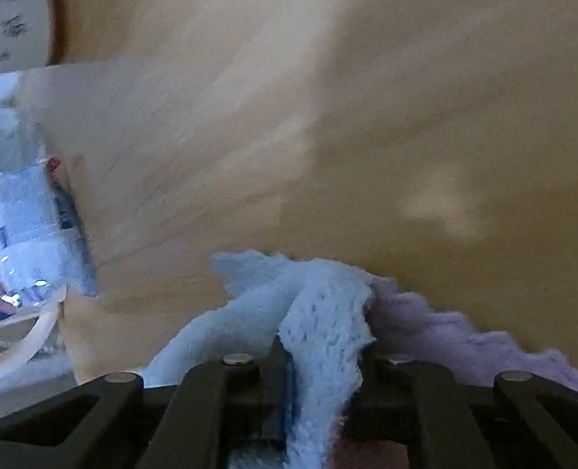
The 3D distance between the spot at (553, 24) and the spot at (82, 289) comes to 16 inches.
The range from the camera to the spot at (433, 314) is 5 inches.
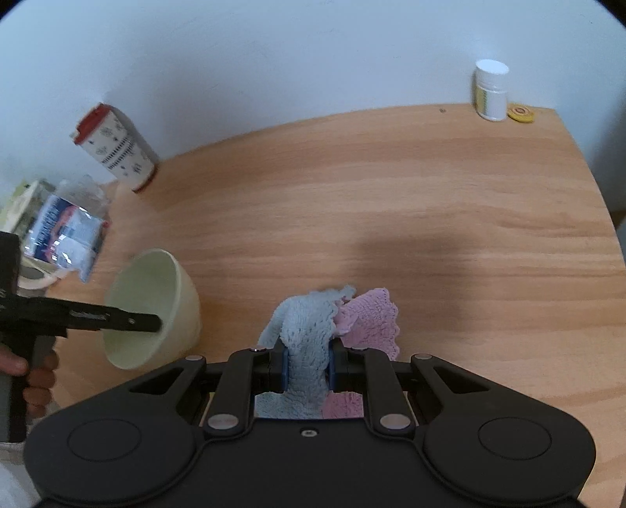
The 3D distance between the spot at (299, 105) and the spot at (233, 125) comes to 4 inches.
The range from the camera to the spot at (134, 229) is 16 inches.
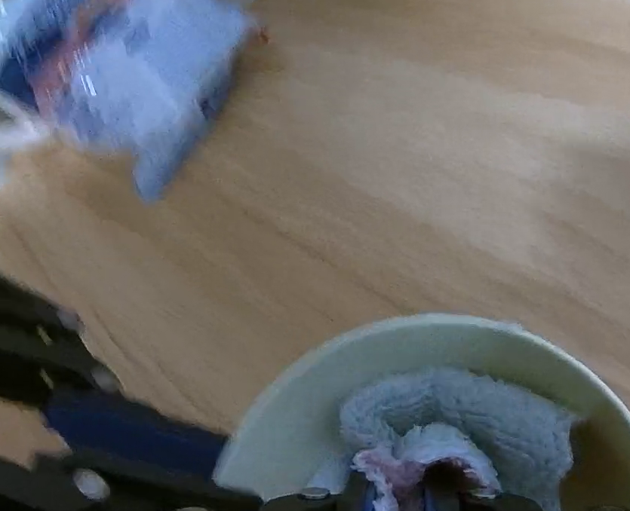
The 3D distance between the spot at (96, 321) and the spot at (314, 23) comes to 9 inches.
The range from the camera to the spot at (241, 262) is 11 inches.
